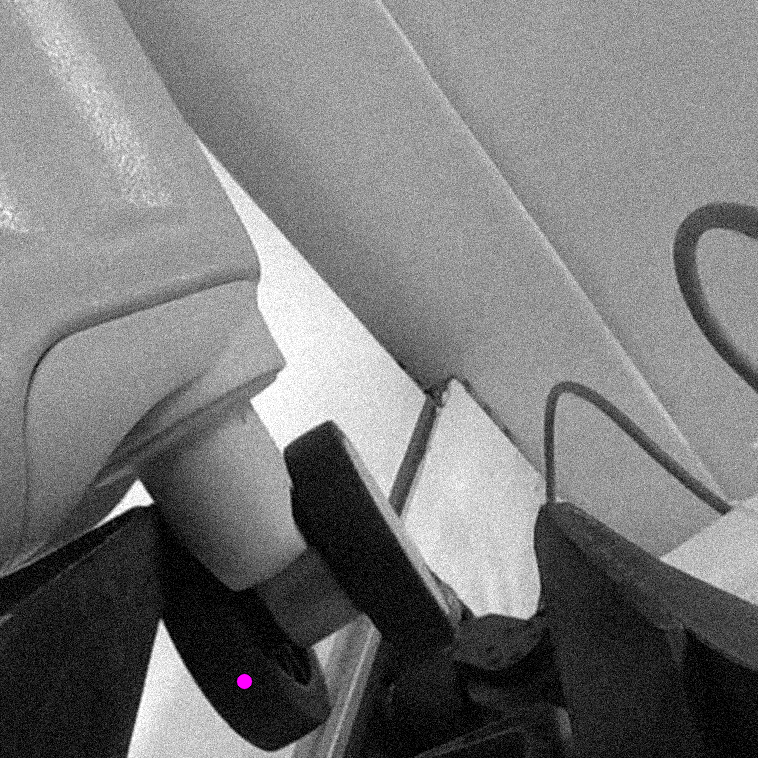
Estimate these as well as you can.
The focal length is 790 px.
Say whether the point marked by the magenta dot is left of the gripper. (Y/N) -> Y
